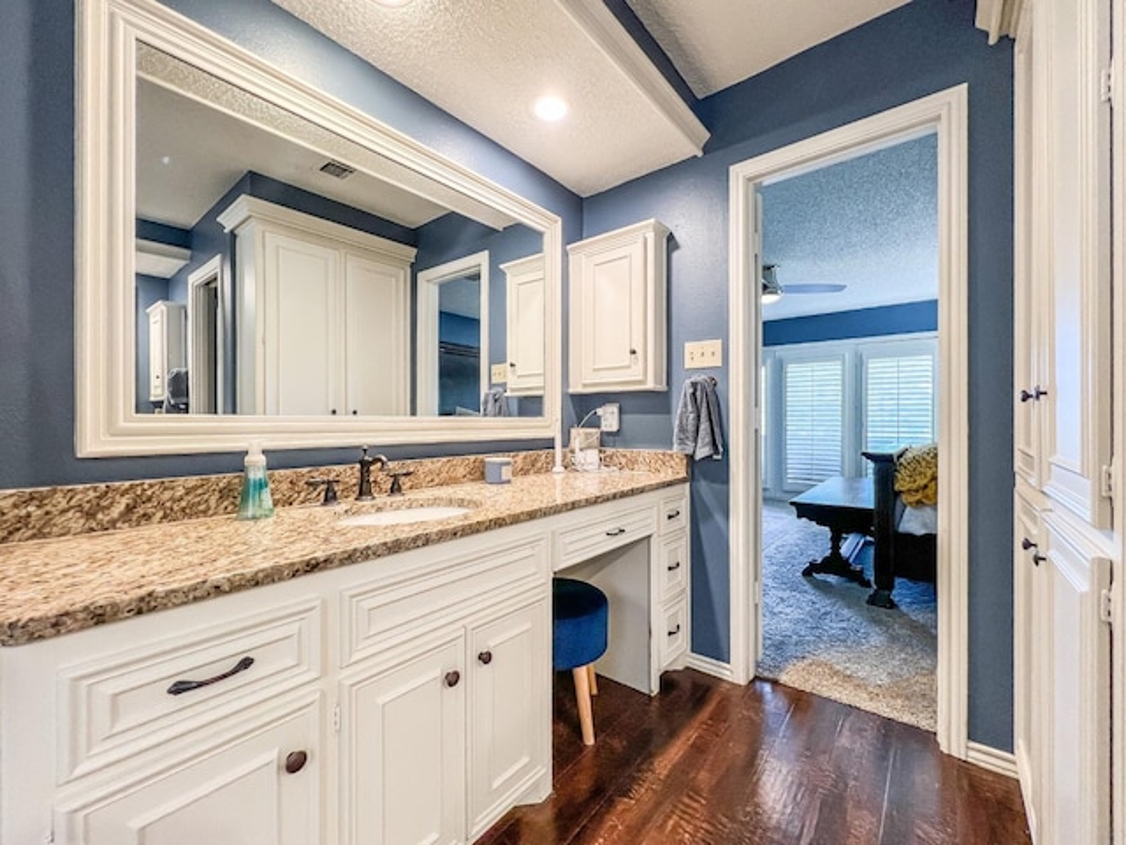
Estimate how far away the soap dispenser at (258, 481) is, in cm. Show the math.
Opposite edges: (256, 442), (255, 519)
Actual size: about 19.6 cm
Size in the image = sqrt((256 - 255)^2 + (519 - 442)^2) = 77 px
Focal length: about 480 px
Depth = focal length * actual size / size in the image = 480 * 19.6 / 77 = 122.2 cm
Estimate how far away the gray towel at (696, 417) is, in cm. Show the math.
Opposite edges: (699, 374), (698, 460)
Actual size: about 37.3 cm
Size in the image = sqrt((699 - 698)^2 + (460 - 374)^2) = 86 px
Depth = focal length * actual size / size in the image = 480 * 37.3 / 86 = 208.2 cm
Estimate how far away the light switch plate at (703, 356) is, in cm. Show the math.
Opposite edges: (683, 354), (723, 354)
Actual size: about 17.7 cm
Size in the image = 723 - 683 = 40 px
Depth = focal length * actual size / size in the image = 480 * 17.7 / 40 = 212.4 cm
